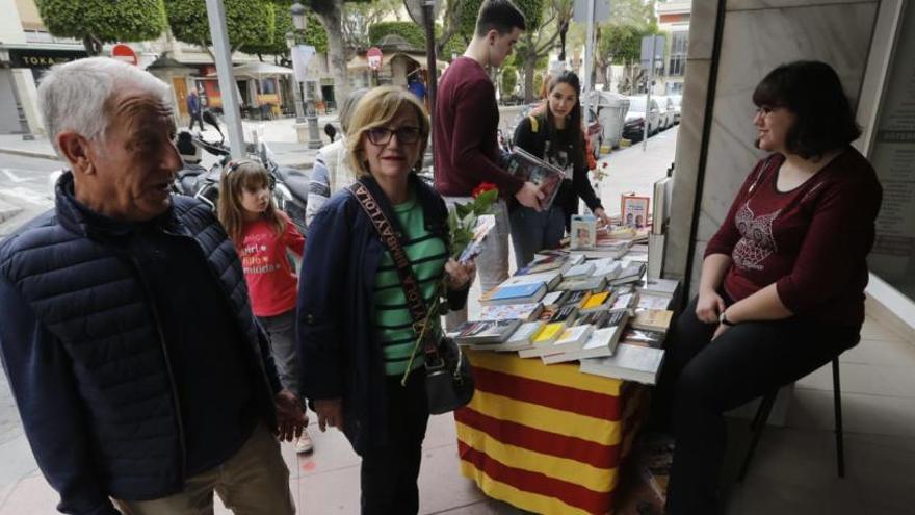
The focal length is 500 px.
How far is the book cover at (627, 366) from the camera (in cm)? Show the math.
Edges: (581, 360), (658, 374)
Actual size ≈ 29.8 cm
Size in pixels = √((658 - 581)² + (374 - 360)²) = 78 px
Depth = focal length · actual size / size in pixels = 500 · 29.8 / 78 = 191.0 cm
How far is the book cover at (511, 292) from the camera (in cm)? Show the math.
Edges: (486, 296), (546, 290)
Actual size ≈ 30.3 cm
Size in pixels = √((546 - 486)² + (296 - 290)²) = 60 px
Depth = focal length · actual size / size in pixels = 500 · 30.3 / 60 = 252.5 cm
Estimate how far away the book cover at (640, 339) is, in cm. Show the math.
Edges: (623, 333), (664, 341)
Actual size ≈ 17.4 cm
Size in pixels = √((664 - 623)² + (341 - 333)²) = 42 px
Depth = focal length · actual size / size in pixels = 500 · 17.4 / 42 = 207.1 cm
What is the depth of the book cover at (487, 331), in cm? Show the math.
Edges: (452, 337), (522, 322)
Actual size ≈ 30.9 cm
Size in pixels = √((522 - 452)² + (337 - 322)²) = 72 px
Depth = focal length · actual size / size in pixels = 500 · 30.9 / 72 = 214.6 cm
